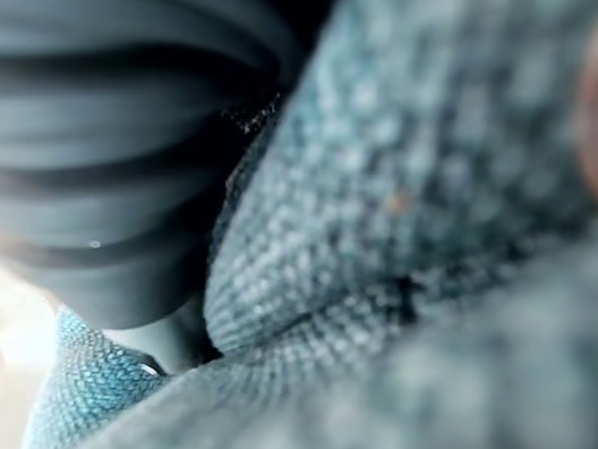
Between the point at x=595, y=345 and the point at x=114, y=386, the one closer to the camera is the point at x=595, y=345.
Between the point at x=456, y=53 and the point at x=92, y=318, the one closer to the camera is the point at x=456, y=53.
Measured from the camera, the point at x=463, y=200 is 33 mm away.
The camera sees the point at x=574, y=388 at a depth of 24 mm.
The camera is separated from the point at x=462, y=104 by 31 mm.
